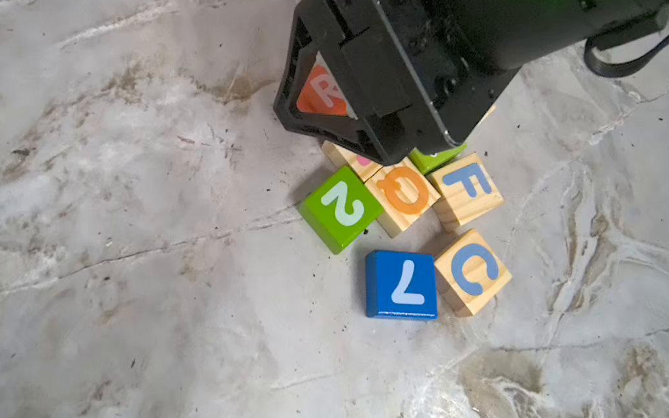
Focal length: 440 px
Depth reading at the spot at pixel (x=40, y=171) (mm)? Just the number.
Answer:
197
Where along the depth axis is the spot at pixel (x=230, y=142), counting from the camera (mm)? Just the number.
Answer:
227
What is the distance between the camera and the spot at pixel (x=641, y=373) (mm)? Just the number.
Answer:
253
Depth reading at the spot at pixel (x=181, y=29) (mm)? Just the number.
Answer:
239
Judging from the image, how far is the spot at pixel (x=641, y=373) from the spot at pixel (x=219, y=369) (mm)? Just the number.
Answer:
219
